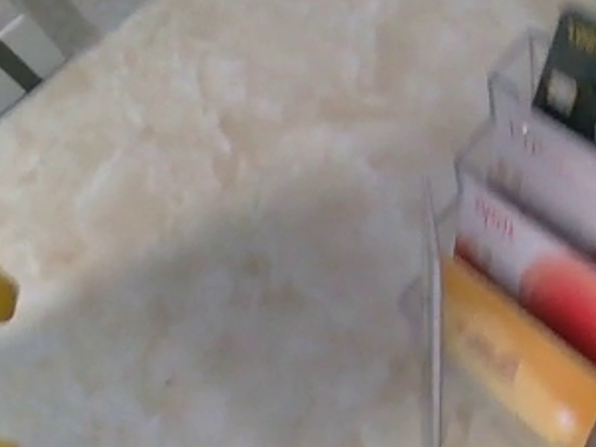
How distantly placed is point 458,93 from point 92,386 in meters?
0.232

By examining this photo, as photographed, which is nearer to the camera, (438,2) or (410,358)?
(410,358)

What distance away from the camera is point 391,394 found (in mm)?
328

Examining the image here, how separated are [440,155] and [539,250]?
4.93 inches

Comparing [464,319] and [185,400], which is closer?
[464,319]

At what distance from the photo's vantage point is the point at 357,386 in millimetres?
336

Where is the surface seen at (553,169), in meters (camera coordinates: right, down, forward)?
(0.086, -0.019, 0.256)

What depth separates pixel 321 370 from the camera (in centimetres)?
34.7

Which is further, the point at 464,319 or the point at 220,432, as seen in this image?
the point at 220,432

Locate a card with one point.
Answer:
[430,388]

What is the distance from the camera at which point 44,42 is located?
515 millimetres

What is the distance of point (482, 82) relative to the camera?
0.390m

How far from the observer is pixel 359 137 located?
15.91 inches

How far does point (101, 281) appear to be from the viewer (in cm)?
42.5

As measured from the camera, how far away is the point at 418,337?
335 millimetres

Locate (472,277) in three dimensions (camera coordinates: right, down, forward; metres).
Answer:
(0.064, 0.020, 0.281)

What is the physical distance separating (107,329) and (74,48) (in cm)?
21.1

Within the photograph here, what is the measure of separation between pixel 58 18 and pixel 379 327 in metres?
0.337
